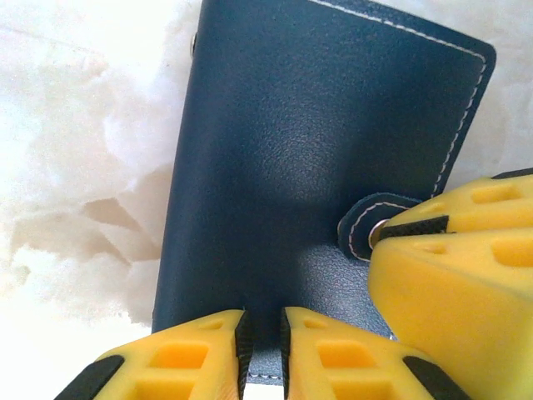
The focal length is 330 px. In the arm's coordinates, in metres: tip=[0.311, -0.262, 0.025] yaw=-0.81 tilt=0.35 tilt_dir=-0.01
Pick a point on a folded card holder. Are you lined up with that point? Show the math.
Folded card holder: at (316, 150)
Where the gripper would land: (263, 322)
Offset right in the image ≈ 0.012 m
Offset up in the image ≈ 0.048 m
Image right, in the arm's axes = (cos(yaw), sin(yaw)) = (cos(-0.81), sin(-0.81)) = (0.689, -0.724)
Image up, in the arm's axes = (-sin(yaw), cos(yaw)) = (0.724, 0.689)
Move = offset right × image right + offset up × image up = 0.012 × (0.689, -0.724) + 0.048 × (0.724, 0.689) = (0.043, 0.024) m
Target = tip + move = (0.311, -0.262) + (0.043, 0.024) = (0.354, -0.238) m
Length of the move = √(0.043² + 0.024²) = 0.049 m
Lined up (within 0.02 m)? 0.049 ≥ 0.02, so no
